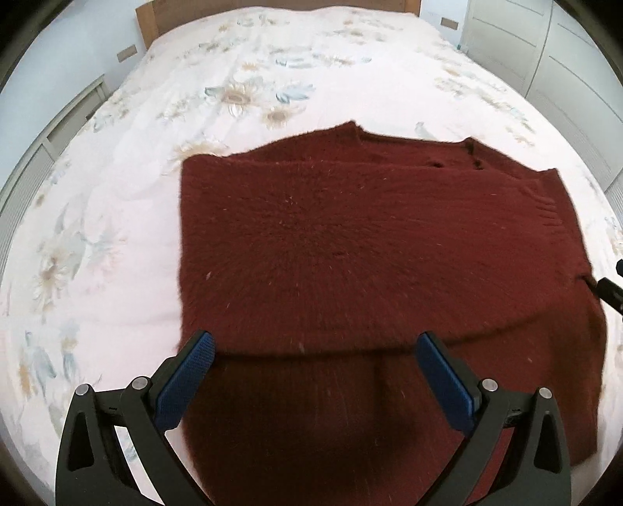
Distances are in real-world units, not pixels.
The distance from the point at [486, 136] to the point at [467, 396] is 427 millimetres.
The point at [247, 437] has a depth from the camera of 123 millimetres.
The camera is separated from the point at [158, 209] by 223 millimetres.
